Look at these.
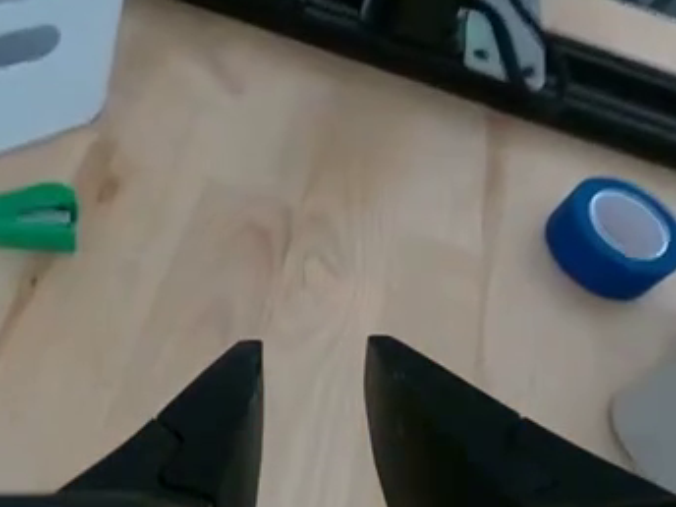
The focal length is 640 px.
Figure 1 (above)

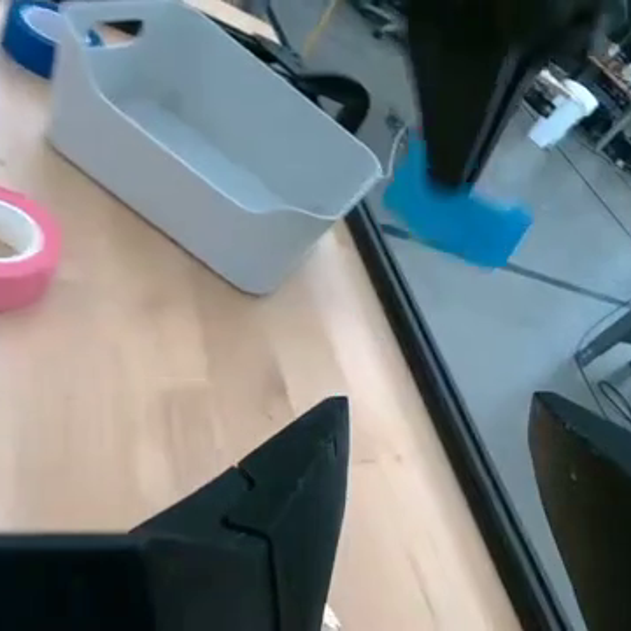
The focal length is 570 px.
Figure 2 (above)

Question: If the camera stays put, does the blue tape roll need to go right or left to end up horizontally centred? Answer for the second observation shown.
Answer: right

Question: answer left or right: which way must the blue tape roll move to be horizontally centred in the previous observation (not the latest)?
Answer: left

